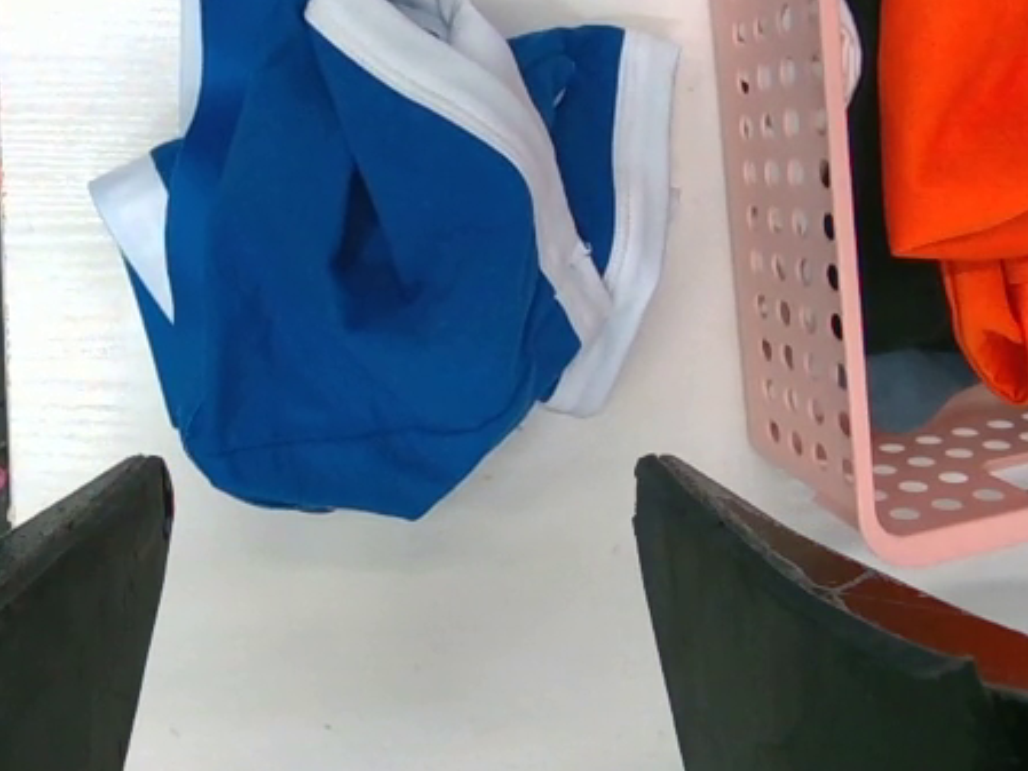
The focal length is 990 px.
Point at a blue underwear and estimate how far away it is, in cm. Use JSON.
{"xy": [362, 291], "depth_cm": 27.2}
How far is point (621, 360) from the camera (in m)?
0.34
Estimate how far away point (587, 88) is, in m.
0.33
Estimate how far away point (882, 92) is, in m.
0.27
